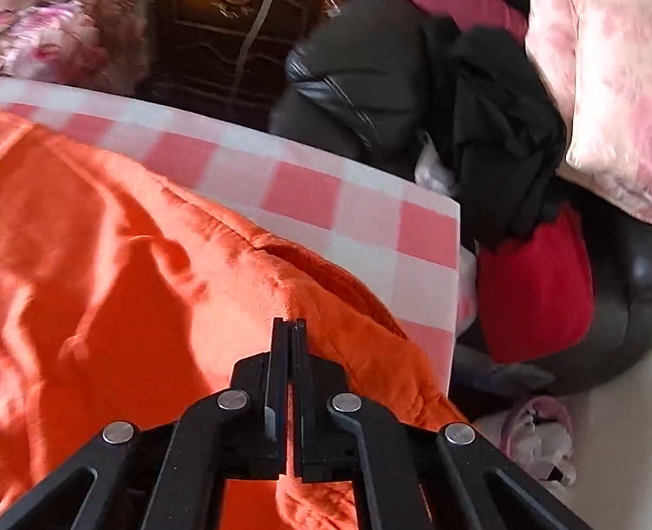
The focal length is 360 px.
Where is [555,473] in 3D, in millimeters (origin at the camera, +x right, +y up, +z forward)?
(493, -441, 548)

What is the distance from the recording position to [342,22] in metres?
0.49

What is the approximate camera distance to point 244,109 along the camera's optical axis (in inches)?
38.41

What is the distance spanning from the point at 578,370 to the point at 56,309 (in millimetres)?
815

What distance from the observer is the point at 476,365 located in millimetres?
694

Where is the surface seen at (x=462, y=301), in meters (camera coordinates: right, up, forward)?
(0.181, -0.049, 0.451)

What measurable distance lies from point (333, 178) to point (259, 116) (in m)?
0.80

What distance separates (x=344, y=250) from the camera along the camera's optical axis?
0.28 m

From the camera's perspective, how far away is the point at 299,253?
17.4 cm

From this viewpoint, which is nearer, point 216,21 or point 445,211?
point 445,211

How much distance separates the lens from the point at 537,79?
0.42 m

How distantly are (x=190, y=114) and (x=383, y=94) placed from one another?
25.1 cm

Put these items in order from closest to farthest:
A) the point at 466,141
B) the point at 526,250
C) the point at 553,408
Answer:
1. the point at 526,250
2. the point at 466,141
3. the point at 553,408

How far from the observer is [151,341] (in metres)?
0.20

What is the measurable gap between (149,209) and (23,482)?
0.21 m

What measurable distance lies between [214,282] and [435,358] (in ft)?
0.55

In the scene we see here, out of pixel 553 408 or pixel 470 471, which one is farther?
pixel 553 408

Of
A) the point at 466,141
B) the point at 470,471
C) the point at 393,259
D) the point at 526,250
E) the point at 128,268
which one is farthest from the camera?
the point at 466,141

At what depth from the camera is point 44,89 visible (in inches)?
11.37

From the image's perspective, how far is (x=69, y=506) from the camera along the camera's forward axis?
4.4 cm

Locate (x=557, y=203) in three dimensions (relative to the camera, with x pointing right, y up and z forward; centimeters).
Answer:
(31.4, 7.6, 40.8)

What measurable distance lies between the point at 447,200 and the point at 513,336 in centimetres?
24.7

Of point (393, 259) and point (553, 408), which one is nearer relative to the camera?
point (393, 259)
